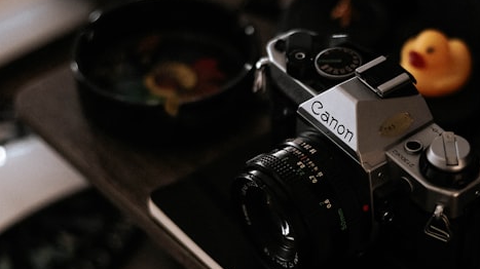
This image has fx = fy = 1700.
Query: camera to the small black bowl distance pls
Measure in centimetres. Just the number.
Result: 97.0
